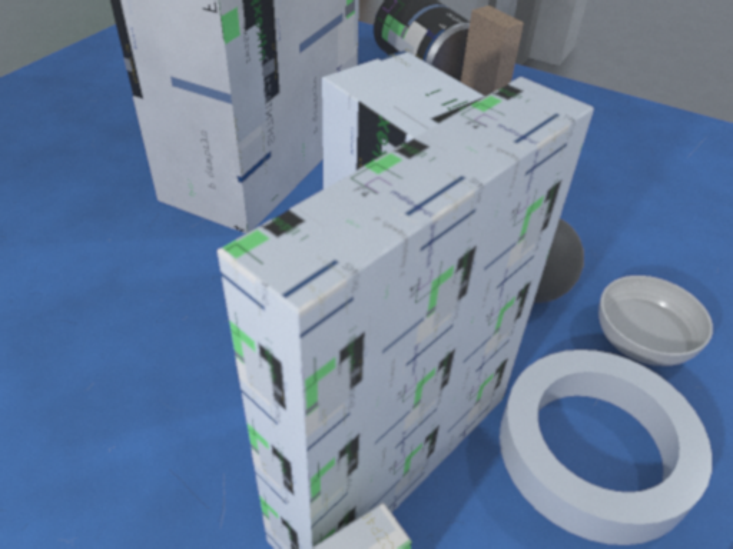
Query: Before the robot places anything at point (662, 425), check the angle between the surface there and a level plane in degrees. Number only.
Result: 90
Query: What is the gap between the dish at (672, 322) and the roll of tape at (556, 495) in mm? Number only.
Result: 16
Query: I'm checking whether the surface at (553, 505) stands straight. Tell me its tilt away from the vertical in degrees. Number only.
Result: 0
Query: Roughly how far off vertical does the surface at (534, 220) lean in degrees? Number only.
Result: 0
